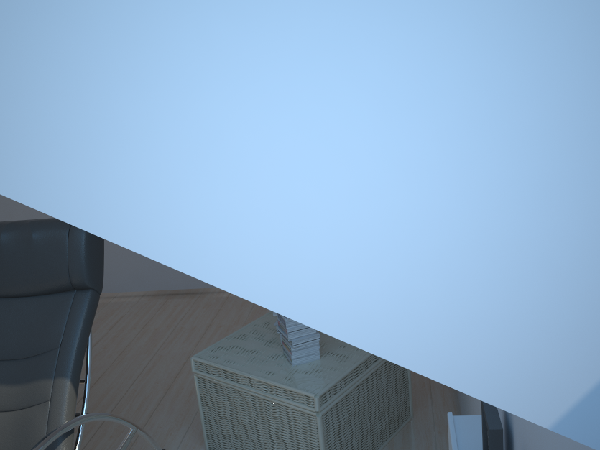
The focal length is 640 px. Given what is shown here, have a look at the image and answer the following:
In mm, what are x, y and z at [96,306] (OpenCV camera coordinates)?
(-821, 330, 2589)

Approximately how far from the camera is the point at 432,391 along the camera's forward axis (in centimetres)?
338

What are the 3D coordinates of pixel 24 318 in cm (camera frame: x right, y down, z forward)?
(-111, 38, 259)

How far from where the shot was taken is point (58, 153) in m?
0.40

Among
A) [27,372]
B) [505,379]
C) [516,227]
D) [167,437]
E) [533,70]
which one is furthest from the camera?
[167,437]

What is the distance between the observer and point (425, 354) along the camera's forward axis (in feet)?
1.34

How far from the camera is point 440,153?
370 millimetres

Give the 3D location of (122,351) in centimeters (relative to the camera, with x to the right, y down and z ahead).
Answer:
(-118, 85, 427)

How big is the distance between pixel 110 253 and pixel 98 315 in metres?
0.54

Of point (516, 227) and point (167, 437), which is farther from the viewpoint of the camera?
point (167, 437)

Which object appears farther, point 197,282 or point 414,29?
point 197,282

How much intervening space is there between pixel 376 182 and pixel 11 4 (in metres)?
0.24

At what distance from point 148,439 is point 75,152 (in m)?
2.77

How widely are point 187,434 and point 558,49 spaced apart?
3.20 metres

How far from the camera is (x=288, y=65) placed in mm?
369

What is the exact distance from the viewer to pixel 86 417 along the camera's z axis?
2.39 meters

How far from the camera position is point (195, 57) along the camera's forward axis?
0.37 m

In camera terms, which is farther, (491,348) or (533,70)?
(491,348)

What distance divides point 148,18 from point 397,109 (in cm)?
15

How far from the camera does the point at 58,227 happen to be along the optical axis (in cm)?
258

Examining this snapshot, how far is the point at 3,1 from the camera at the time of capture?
0.38 meters

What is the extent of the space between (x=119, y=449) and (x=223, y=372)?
1.73ft

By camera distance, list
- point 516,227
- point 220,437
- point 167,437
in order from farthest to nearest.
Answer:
point 167,437
point 220,437
point 516,227
